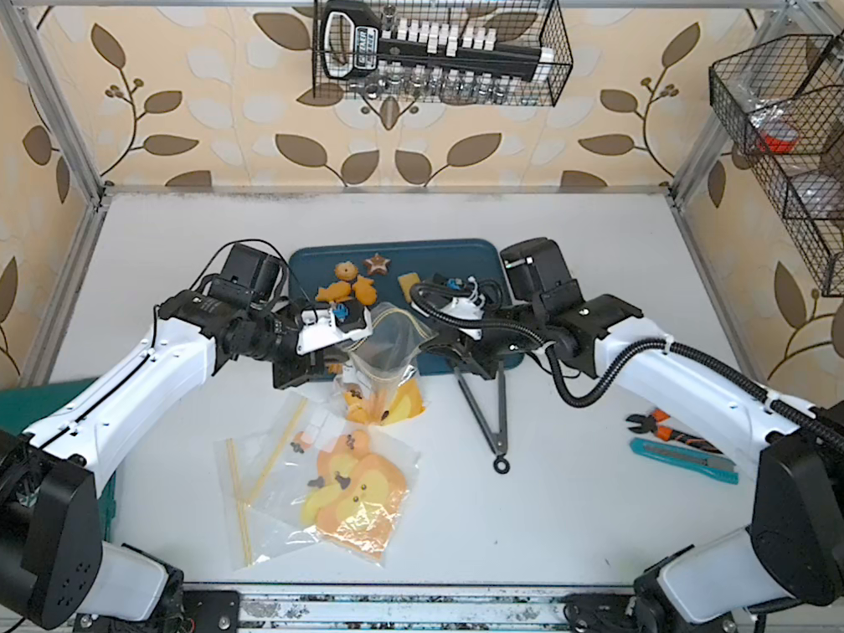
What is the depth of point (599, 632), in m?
0.733
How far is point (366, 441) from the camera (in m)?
0.906
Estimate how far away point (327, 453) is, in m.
0.899
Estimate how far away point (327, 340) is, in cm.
71.8
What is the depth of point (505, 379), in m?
0.950
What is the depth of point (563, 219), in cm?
125.1
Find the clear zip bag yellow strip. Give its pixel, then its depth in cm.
(270, 469), 88.3 cm
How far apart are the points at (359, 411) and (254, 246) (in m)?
0.321
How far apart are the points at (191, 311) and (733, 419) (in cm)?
48.5
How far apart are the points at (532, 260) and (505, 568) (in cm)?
42.8
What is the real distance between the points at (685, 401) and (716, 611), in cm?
23.9
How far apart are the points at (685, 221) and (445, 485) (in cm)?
76.3
